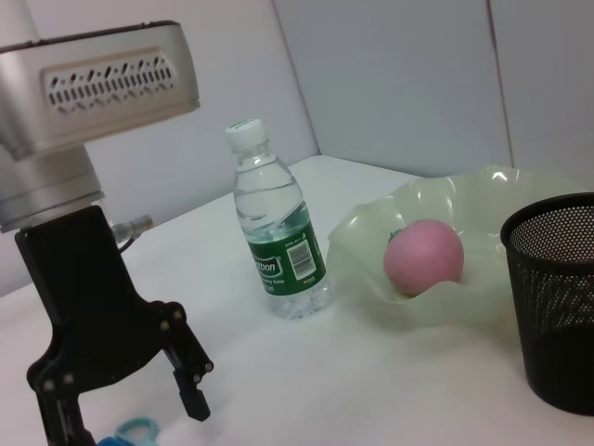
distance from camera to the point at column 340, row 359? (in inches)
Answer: 17.2 in
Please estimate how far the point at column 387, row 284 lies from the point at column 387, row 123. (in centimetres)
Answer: 32.0 cm
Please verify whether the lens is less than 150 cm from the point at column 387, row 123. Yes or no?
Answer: yes
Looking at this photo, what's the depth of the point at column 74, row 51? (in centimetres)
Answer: 24.9 cm
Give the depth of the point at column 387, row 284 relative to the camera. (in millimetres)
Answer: 489 mm
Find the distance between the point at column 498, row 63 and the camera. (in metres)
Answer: 0.550 m
